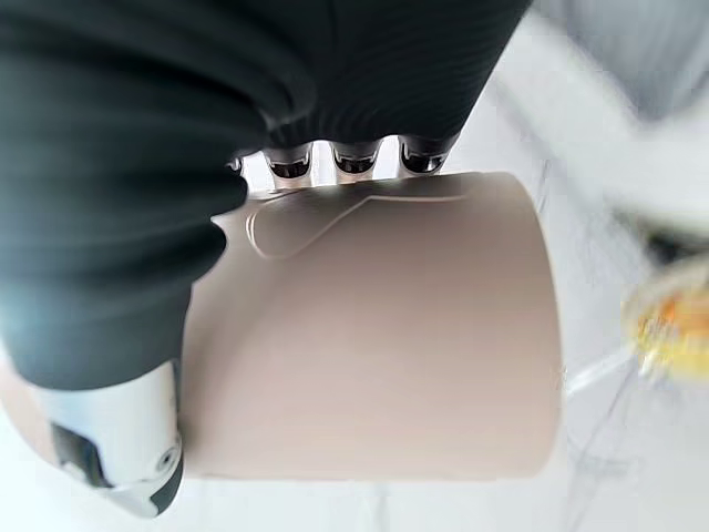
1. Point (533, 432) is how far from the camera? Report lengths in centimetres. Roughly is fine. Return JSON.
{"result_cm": 8}
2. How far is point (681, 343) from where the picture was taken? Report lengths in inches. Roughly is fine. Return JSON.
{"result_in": 14}
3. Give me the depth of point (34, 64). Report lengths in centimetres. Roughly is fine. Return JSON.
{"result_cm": 4}
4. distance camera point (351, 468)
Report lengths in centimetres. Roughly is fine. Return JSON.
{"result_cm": 9}
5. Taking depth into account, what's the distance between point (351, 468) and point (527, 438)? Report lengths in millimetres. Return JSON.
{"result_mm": 42}
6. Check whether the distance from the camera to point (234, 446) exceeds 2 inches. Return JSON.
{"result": true}
